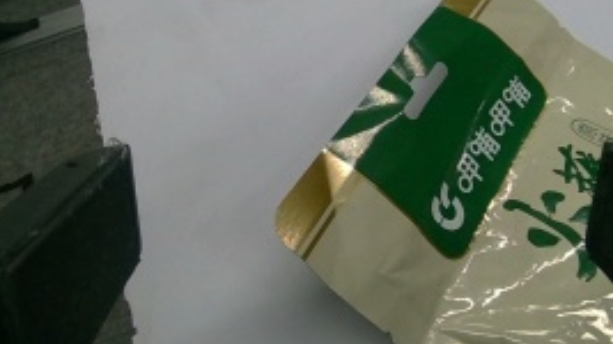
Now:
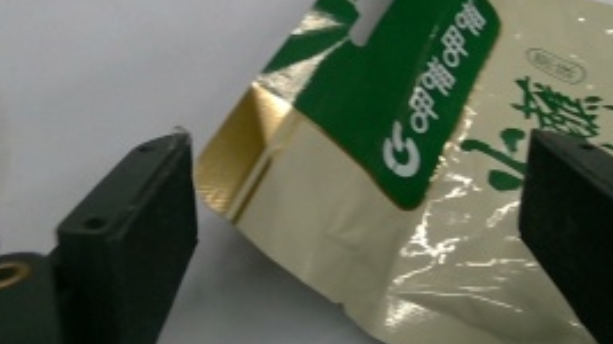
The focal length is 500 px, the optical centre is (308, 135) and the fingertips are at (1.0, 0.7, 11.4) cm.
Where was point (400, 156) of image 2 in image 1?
[447, 212]
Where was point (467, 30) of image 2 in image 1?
[513, 104]
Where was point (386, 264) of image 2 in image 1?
[431, 304]
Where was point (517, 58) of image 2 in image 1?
[561, 128]
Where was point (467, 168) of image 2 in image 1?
[508, 225]
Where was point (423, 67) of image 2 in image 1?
[471, 136]
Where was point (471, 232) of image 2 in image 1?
[510, 282]
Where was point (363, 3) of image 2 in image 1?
[417, 83]
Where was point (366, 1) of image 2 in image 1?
[419, 81]
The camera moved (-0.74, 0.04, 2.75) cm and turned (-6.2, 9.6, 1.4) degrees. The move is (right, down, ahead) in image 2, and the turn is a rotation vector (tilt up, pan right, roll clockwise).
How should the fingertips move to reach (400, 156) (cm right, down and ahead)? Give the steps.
Match in image 1: (447, 212)
Lens distortion: small
With the camera's turn undone = (447, 212) rotated by (6.2, -9.6, -1.4) degrees = (360, 153)
Parallax in x = 360 - 400 = -40 px
Pixels from centre = 360 - 308 = 52 px
Depth = (focal length × move right - pixels from centre × move ahead) / parallax = (500 × (-0.74) - 52 × 2.75) / (-40) = (-370 - 143) / (-40) = -513 / (-40) = 12.8 cm
Right of the camera = (x - centre x) × depth / focal length = (400 - 308) × 12.8 / 500 = 2.4 cm
Down from the camera = (y - centre y) × depth / focal length = (156 - 135) × 12.8 / 500 = 0.5 cm
From the fingertips = (right, down, depth) - fingertips = (2.4, 0.5, 12.8) - (1.0, 0.7, 11.4) = (1.4, -0.2, 1.4) cm
Would the fingertips close on that exact spot? maybe
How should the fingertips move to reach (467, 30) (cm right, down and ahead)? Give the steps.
Match in image 1: (513, 104)
Lens distortion: small
With the camera's turn undone = (513, 104) rotated by (6.2, -9.6, -1.4) degrees = (421, 48)
Parallax in x = 421 - 467 = -46 px
Pixels from centre = 421 - 308 = 113 px
Depth = (focal length × move right - pixels from centre × move ahead) / parallax = (500 × (-0.74) - 113 × 2.75) / (-46) = (-370 - 310.75) / (-46) = -680.75 / (-46) = 14.8 cm
Right of the camera = (x - centre x) × depth / focal length = (467 - 308) × 14.8 / 500 = 4.7 cm
Down from the camera = (y - centre y) × depth / focal length = (30 - 135) × 14.8 / 500 = -3.1 cm
From the fingertips = (right, down, depth) - fingertips = (4.7, -3.1, 14.8) - (1.0, 0.7, 11.4) = (3.7, -3.8, 3.4) cm
Would the fingertips close on that exact spot? no
